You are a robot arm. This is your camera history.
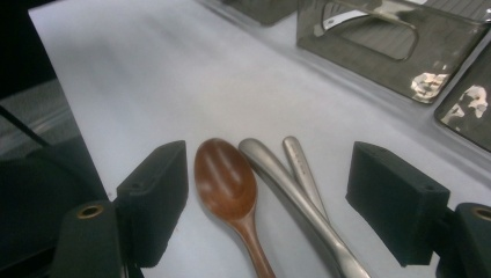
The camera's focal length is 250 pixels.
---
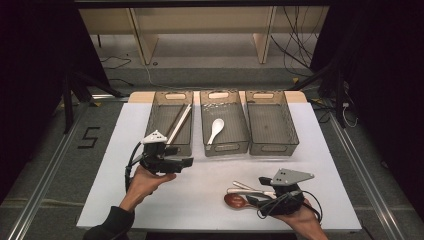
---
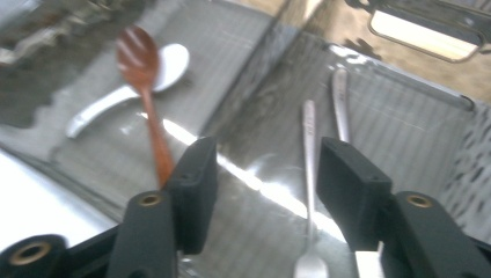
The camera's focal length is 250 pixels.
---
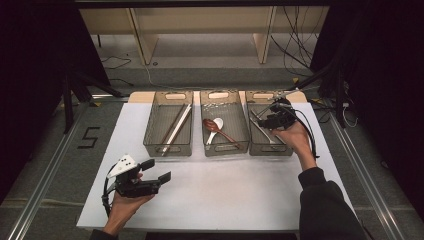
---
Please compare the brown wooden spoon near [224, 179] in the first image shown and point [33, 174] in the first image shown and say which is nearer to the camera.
the brown wooden spoon near [224, 179] in the first image shown
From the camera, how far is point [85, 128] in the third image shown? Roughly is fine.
9in
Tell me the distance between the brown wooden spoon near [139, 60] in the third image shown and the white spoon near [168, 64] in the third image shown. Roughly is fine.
1in
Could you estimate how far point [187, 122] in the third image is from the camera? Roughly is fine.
9in
